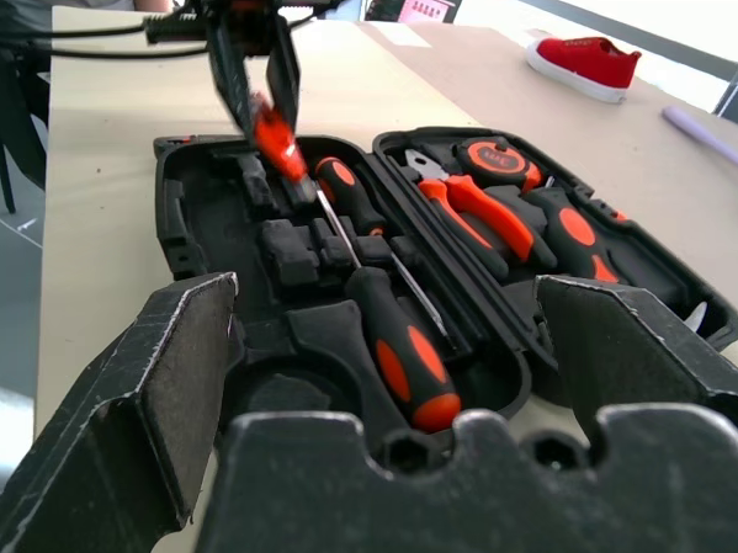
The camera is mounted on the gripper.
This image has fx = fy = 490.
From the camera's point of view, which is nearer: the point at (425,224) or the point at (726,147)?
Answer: The point at (425,224)
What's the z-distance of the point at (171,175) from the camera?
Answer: 29.9 cm
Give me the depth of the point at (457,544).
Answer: 4.1 cm
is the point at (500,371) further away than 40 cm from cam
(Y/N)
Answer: N
